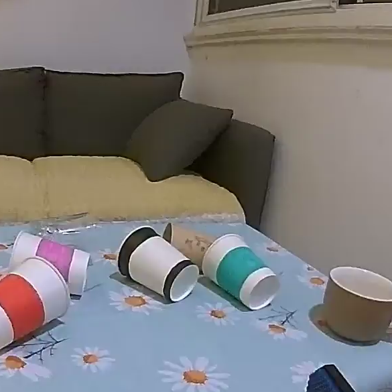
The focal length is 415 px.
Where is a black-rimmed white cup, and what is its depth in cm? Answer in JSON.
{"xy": [157, 264], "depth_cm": 52.2}
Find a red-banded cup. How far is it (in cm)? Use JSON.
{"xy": [19, 311], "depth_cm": 38.8}
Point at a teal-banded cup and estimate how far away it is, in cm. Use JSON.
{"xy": [240, 271], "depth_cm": 52.4}
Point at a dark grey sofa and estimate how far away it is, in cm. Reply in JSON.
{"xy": [42, 136], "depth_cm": 148.3}
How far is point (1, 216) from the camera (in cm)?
100.4
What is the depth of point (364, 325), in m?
0.449
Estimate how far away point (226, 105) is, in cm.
144.9
